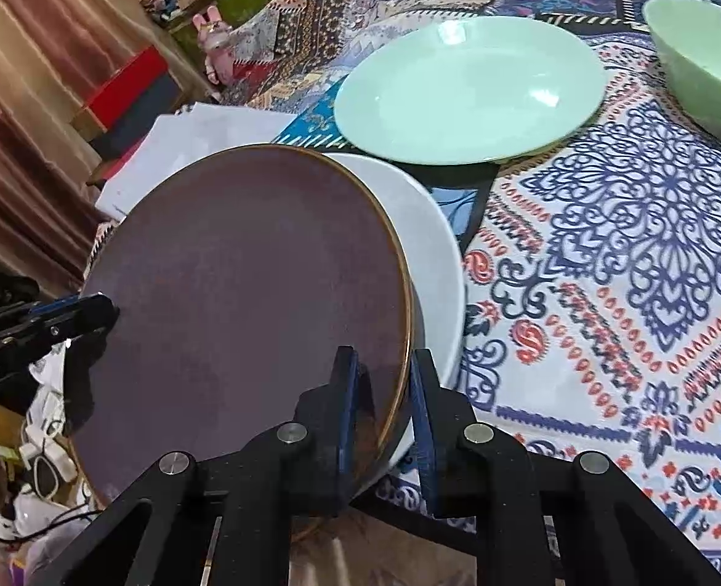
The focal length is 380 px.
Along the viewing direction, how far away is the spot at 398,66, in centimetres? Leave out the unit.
26.1
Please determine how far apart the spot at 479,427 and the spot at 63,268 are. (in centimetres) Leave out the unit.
180.2
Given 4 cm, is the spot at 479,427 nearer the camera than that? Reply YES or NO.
NO
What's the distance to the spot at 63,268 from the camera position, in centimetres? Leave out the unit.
129.2
